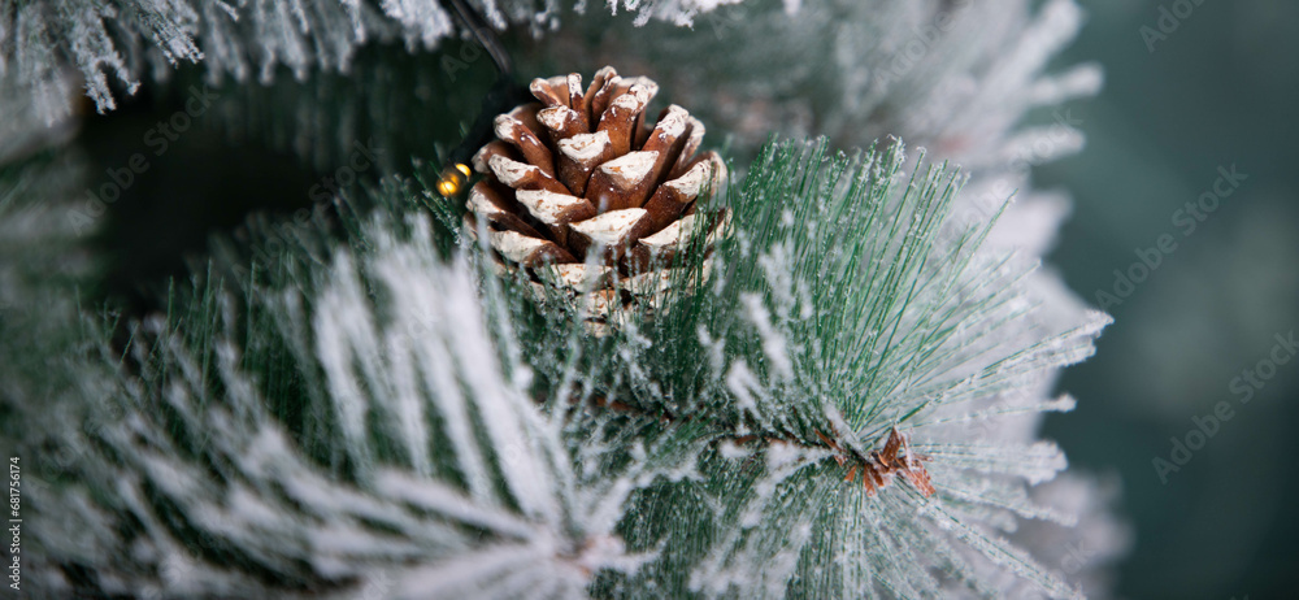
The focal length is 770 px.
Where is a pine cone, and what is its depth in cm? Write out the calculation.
Pixel: (595, 194)
Edge pixels: (496, 124), (696, 282)
Span in pixels = sqrt((696 - 496)^2 + (282 - 124)^2) = 255 px
Physical span: about 5.0 cm
Distance from the camera = focal length * physical span / span in pixels = 770 * 5.0 / 255 = 15.1 cm
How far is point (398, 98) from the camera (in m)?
0.22
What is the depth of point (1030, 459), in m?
0.16
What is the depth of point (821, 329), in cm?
14.4
